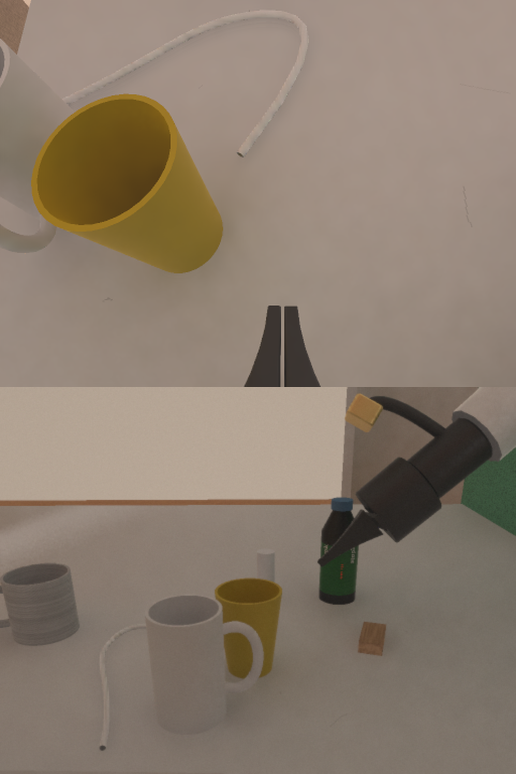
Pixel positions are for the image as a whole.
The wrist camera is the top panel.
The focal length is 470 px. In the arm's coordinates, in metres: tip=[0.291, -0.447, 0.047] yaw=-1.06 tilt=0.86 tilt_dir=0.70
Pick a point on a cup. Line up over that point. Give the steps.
Cup: at (118, 175)
Where the gripper would land if lowered straight down: (322, 356)
Error right in the picture: about -0.106 m
Error up in the picture: about 0.091 m
Picture right, in the arm's axes = (cos(yaw), sin(yaw)) = (cos(-1.06), sin(-1.06)) = (0.489, -0.872)
Picture up, in the arm's axes = (-sin(yaw), cos(yaw)) = (0.872, 0.489)
Move = error right * picture right + error up * picture up = -0.106 * (0.489, -0.872) + 0.091 * (0.872, 0.489) = (0.028, 0.137) m
Goal = tip + move = (0.291, -0.447) + (0.028, 0.137) = (0.319, -0.310) m
Distance to move = sqrt(0.028^2 + 0.137^2) = 0.140 m
Already lined up (within 0.02 m)? 0.140 >= 0.02, so no
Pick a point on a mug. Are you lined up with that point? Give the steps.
Mug: at (24, 142)
Where the gripper would land if lowered straight down: (322, 356)
Error right in the picture: about -0.144 m
Error up in the picture: about 0.098 m
Picture right, in the arm's axes = (cos(yaw), sin(yaw)) = (cos(-1.06), sin(-1.06)) = (0.489, -0.872)
Picture up, in the arm's axes = (-sin(yaw), cos(yaw)) = (0.872, 0.489)
Move = error right * picture right + error up * picture up = -0.144 * (0.489, -0.872) + 0.098 * (0.872, 0.489) = (0.015, 0.173) m
Goal = tip + move = (0.291, -0.447) + (0.015, 0.173) = (0.306, -0.274) m
Distance to move = sqrt(0.015^2 + 0.173^2) = 0.174 m
Lined up (within 0.02 m)? 0.174 >= 0.02, so no
